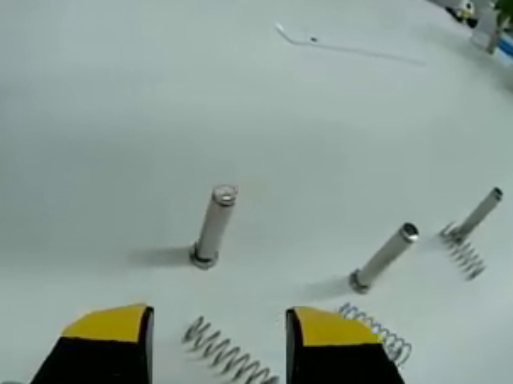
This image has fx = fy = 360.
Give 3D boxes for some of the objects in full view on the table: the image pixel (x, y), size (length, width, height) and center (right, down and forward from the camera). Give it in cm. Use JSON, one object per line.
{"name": "metal pin", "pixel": [204, 252], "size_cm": [1.3, 1.1, 6.0], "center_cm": [-2.4, 2.2, 18.3]}
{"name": "metal pin", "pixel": [361, 279], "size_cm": [1.3, 0.9, 5.8], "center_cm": [7.3, 4.3, 20.1]}

